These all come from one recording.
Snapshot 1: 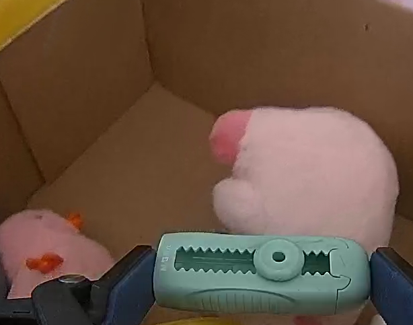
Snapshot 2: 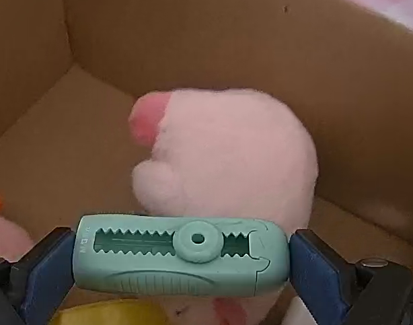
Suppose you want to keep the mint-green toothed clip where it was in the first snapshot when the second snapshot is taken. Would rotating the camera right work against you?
Yes
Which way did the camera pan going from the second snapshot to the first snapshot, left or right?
Left
